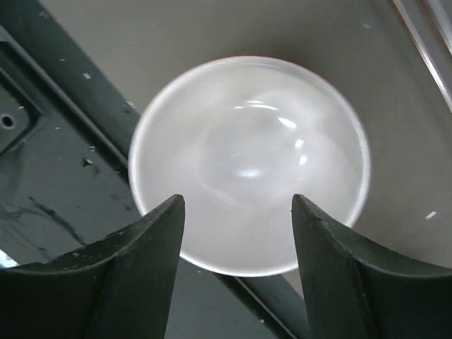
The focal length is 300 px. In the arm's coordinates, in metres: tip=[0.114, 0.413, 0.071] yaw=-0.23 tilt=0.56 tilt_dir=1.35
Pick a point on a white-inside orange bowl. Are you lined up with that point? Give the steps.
White-inside orange bowl: at (249, 158)
Going straight down, the gripper lands at: (239, 165)
Offset right in the image ≈ 0.007 m
Offset up in the image ≈ 0.005 m
Image right, in the arm's axes = (cos(yaw), sin(yaw)) = (cos(-0.23), sin(-0.23)) = (0.974, -0.228)
Image up, in the arm's axes = (-sin(yaw), cos(yaw)) = (0.228, 0.974)
Move = offset right * image right + offset up * image up = 0.007 * (0.974, -0.228) + 0.005 * (0.228, 0.974) = (0.008, 0.003) m
Goal = tip + move = (0.114, 0.413) + (0.008, 0.003) = (0.122, 0.416) m
Distance to move = sqrt(0.008^2 + 0.003^2) = 0.009 m
Lined up (within 0.02 m)? 0.009 < 0.02, so yes
